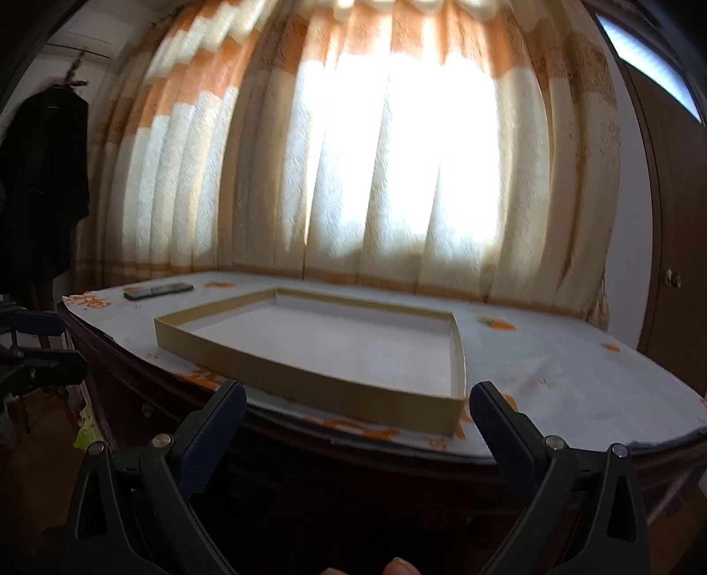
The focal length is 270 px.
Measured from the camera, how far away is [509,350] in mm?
318

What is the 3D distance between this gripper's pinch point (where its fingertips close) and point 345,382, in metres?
0.043

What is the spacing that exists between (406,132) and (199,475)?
73.3 centimetres

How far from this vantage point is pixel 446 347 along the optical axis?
322mm

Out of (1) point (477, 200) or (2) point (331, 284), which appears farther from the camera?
(2) point (331, 284)

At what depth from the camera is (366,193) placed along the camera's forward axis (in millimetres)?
649

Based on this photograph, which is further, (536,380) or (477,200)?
(477,200)

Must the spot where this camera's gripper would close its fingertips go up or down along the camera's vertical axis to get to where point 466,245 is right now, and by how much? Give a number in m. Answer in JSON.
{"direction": "up", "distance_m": 0.182}

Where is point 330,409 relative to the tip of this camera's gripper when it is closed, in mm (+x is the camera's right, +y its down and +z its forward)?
(-19, 35, 48)

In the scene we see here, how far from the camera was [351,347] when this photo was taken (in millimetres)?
304

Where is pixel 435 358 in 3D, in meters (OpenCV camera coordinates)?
(0.087, 0.060, 0.288)

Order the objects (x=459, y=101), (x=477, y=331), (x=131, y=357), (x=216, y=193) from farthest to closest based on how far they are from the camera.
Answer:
(x=216, y=193)
(x=459, y=101)
(x=477, y=331)
(x=131, y=357)

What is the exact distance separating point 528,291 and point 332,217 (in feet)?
1.776

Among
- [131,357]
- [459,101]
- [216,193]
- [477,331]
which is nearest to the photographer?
[131,357]

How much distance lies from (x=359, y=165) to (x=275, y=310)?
0.446 meters

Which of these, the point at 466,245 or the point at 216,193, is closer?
the point at 466,245

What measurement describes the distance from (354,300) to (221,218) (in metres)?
0.617

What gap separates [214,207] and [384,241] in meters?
0.575

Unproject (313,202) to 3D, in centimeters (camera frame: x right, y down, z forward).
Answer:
(-11.6, -27.3, 68.5)

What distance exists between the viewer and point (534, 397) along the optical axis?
19.5 cm

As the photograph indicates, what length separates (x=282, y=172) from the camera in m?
0.678

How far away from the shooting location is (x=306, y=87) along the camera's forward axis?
1.955 feet

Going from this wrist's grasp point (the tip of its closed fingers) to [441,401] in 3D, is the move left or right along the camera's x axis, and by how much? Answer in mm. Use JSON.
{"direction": "right", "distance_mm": 51}

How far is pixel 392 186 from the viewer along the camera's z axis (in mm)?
622

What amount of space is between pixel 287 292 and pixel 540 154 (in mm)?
666

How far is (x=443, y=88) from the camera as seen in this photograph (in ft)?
1.743

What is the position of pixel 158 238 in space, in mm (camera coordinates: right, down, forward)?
(-746, -249, 802)
